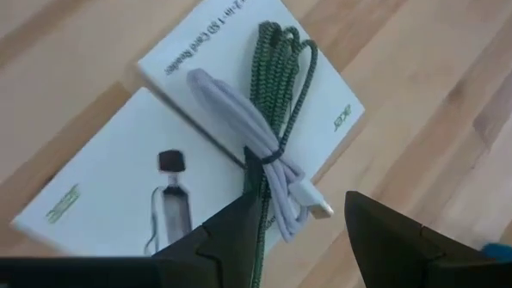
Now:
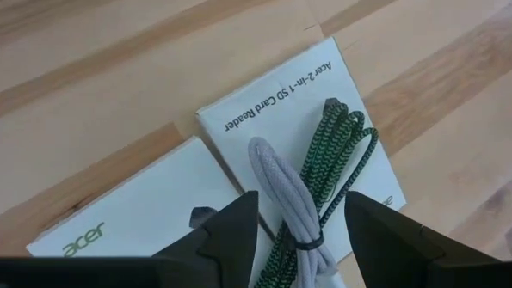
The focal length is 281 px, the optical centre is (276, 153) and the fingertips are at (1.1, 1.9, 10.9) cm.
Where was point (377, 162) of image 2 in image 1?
[325, 75]
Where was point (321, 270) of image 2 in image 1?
[291, 180]
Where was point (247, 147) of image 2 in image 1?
[186, 81]
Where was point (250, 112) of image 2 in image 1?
[186, 52]
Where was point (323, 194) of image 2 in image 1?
[276, 112]
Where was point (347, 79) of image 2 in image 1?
[275, 0]
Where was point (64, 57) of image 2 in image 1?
out of view
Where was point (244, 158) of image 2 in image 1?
[189, 94]
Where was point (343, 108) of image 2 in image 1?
[275, 27]
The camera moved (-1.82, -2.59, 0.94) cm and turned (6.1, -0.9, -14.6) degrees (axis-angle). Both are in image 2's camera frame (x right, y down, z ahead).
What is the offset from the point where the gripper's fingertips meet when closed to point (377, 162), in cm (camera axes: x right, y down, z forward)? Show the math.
In image 1: (325, 75)
Lens distortion: small
Without the rotation = (325, 75) rotated by (-6.1, 0.9, 14.6) degrees = (342, 121)
Parallax in y = 121 − 162 = -41 px
Pixels from centre = 121 − 153 = -32 px
Depth = (focal length × move down − pixels from centre × move ahead) ÷ parallax = (281 × (-2.59) − (-32) × 0.94) ÷ (-41) = (-727.79 − (-30.08)) ÷ (-41) = -697.71 ÷ (-41) = 17.0 cm
Right of the camera = (x − centre x) × depth ÷ focal length = (377 − 276) × 17.0 ÷ 281 = 6.1 cm
Down from the camera = (y − centre y) × depth ÷ focal length = (162 − 153) × 17.0 ÷ 281 = 0.5 cm
From the fingertips = (right, down, depth) − fingertips = (6.1, 0.5, 17.0) − (1.1, 1.9, 10.9) = (5.0, -1.4, 6.1) cm
Would the fingertips close on that exact spot? no
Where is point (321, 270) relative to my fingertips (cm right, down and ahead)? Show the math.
In image 1: (291, 180)
Lens distortion: small
Without the rotation = (291, 180) rotated by (-6.1, 0.9, 14.6) degrees = (284, 214)
Parallax in y = 214 − 270 = -56 px
Pixels from centre = 214 − 153 = 61 px
Depth = (focal length × move down − pixels from centre × move ahead) ÷ parallax = (281 × (-2.59) − 61 × 0.94) ÷ (-56) = (-727.79 − 57.34) ÷ (-56) = -785.13 ÷ (-56) = 14.0 cm
Right of the camera = (x − centre x) × depth ÷ focal length = (321 − 276) × 14.0 ÷ 281 = 2.2 cm
Down from the camera = (y − centre y) × depth ÷ focal length = (270 − 153) × 14.0 ÷ 281 = 5.8 cm
From the fingertips = (right, down, depth) − fingertips = (2.2, 5.8, 14.0) − (1.1, 1.9, 10.9) = (1.1, 3.9, 3.1) cm
Would the fingertips close on that exact spot? no
